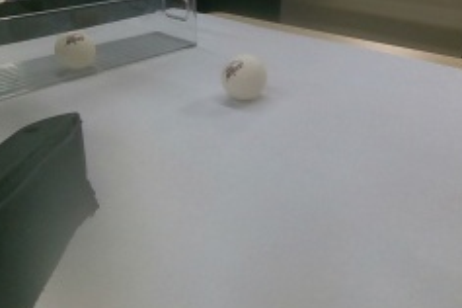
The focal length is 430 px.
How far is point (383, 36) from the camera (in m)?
1.69
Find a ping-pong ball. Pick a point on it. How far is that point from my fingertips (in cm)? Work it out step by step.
Where the fingertips would meet: pixel (276, 125), depth: about 11.2 cm
Ping-pong ball: pixel (244, 71), depth: about 35.0 cm
Forward = object depth - fingertip depth = 35.0 - 11.2 = 23.8 cm
Right of the fingertips: about -0.7 cm
Down from the fingertips: about -3.1 cm
Straight-line distance = sqrt(forward^2 + right^2 + down^2) = sqrt(23.8^2 + (-0.7)^2 + (-3.1)^2) = 24.0 cm
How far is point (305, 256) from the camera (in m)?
0.20
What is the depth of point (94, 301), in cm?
18.1
